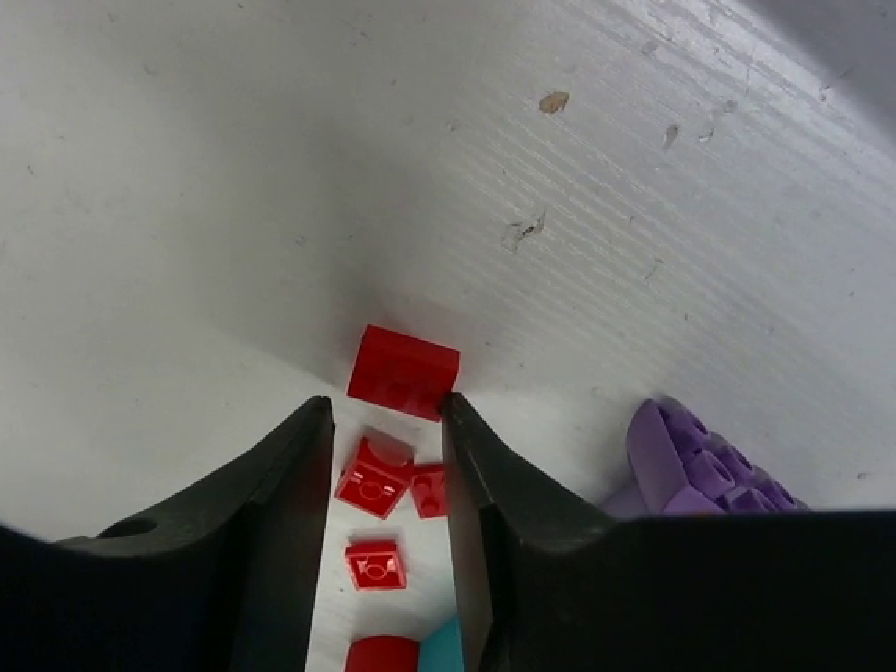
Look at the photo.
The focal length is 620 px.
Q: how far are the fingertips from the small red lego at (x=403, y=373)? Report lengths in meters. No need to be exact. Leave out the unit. 0.01
